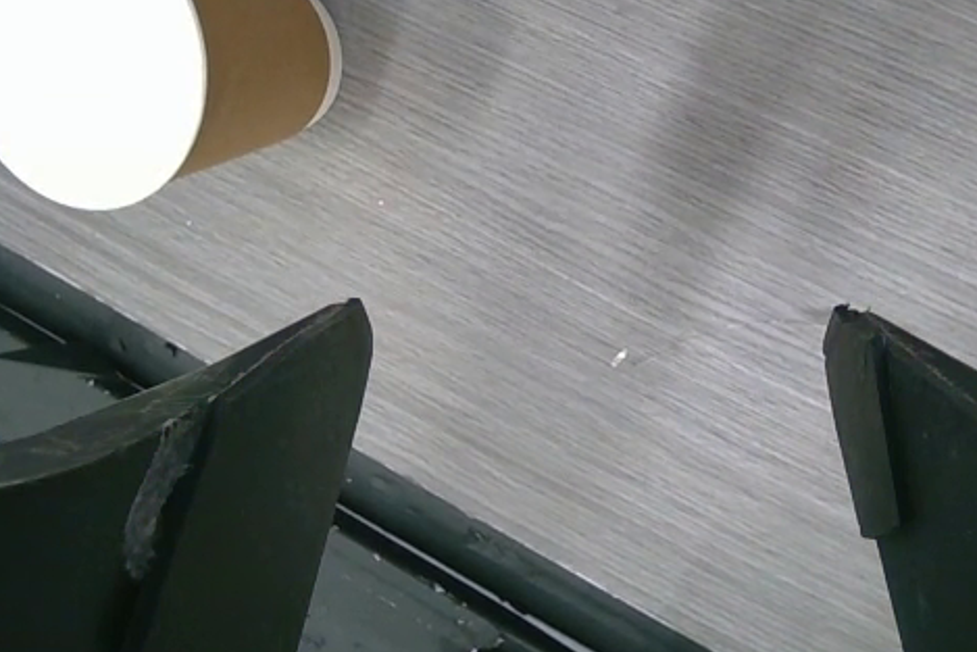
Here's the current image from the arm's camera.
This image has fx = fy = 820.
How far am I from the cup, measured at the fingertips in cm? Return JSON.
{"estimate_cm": 16.6}
